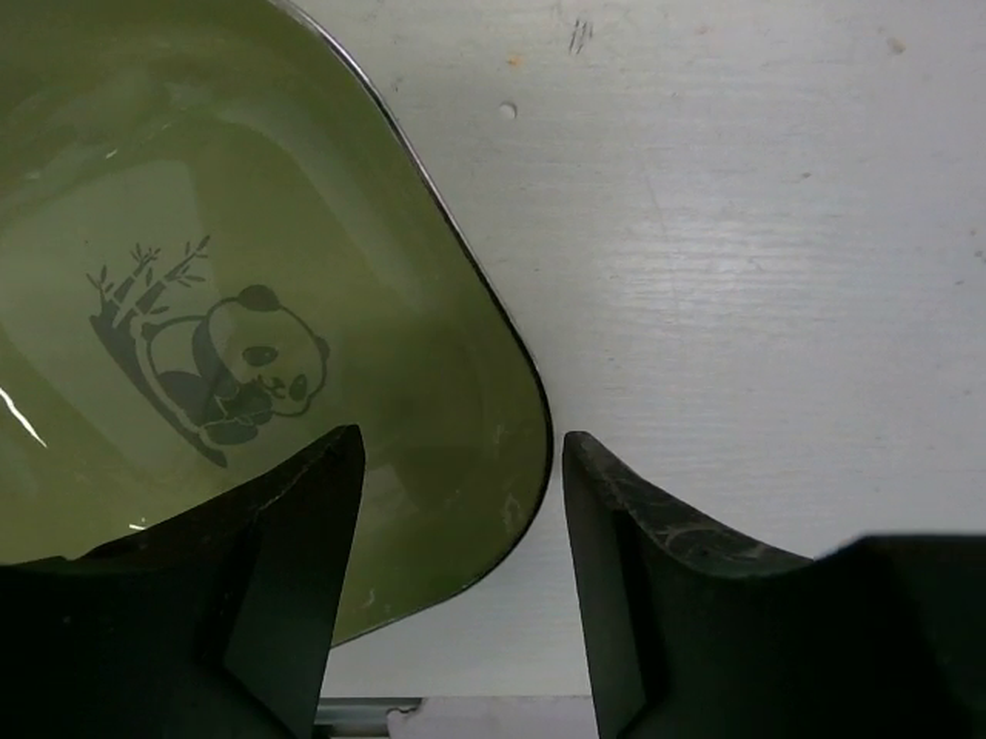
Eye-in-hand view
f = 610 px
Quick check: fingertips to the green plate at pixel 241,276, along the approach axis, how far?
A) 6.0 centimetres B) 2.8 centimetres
B
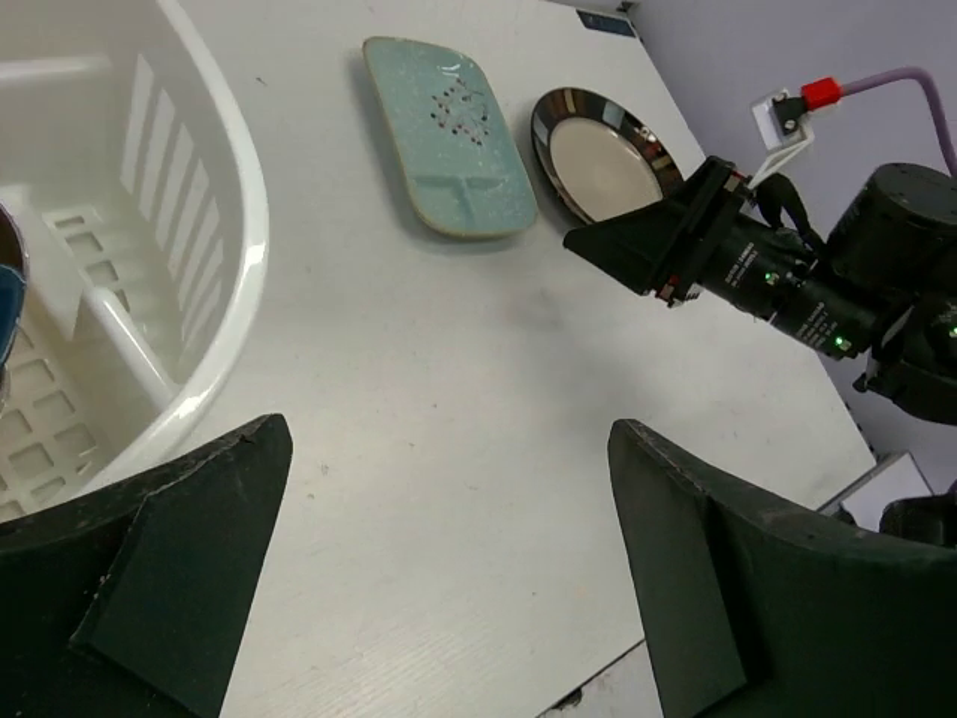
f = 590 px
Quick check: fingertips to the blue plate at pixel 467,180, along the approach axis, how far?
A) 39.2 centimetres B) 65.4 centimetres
A
